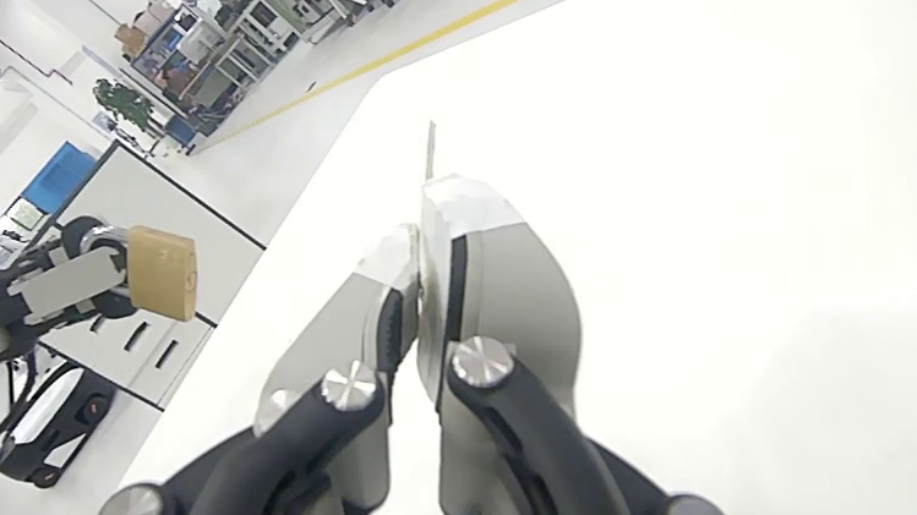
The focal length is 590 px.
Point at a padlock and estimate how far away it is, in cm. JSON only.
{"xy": [162, 273], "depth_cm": 28.7}
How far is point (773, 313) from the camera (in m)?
0.201
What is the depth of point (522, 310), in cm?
9.6
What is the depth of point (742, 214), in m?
0.236
